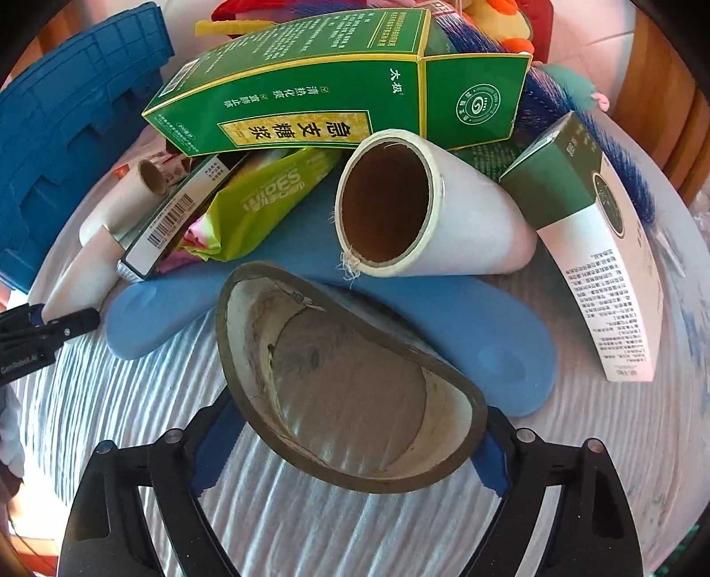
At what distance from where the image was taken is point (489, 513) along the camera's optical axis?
90mm

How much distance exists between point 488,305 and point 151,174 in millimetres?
275

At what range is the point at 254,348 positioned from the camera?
107 mm

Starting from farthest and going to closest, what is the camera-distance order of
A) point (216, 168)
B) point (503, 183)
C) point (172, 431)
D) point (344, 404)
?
point (216, 168)
point (344, 404)
point (503, 183)
point (172, 431)

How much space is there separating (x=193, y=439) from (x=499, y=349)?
0.131 metres

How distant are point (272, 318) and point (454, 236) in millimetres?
89

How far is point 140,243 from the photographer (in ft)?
0.376

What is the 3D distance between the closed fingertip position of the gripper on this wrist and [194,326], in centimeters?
10.1

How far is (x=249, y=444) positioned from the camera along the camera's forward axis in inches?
4.62

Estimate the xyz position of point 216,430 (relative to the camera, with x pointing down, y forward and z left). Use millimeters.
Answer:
(41, 74, 43)

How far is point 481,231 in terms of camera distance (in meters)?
0.080

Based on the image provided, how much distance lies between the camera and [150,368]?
5.48 inches

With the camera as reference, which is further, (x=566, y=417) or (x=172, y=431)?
(x=566, y=417)

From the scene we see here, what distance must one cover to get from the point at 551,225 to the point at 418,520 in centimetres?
14.5

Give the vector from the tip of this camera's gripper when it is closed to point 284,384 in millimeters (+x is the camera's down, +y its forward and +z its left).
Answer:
(4, 1, 34)

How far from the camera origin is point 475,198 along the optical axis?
7.5 cm

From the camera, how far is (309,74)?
0.077 meters

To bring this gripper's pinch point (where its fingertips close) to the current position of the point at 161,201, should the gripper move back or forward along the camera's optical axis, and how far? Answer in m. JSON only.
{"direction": "forward", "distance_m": 0.057}

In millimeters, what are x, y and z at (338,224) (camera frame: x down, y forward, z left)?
(-27, 92, 4)

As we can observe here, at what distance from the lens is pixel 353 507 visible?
0.100m

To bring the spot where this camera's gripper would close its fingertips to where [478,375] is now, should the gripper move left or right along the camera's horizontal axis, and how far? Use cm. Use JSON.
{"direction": "right", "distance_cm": 5.8}

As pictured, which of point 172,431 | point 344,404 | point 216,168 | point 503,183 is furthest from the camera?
point 216,168

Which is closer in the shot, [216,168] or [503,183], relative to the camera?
[503,183]

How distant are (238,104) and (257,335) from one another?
0.363 ft

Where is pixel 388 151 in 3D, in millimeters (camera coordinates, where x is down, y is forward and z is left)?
(-49, 79, -12)

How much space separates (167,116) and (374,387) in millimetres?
190

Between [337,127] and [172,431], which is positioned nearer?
[172,431]
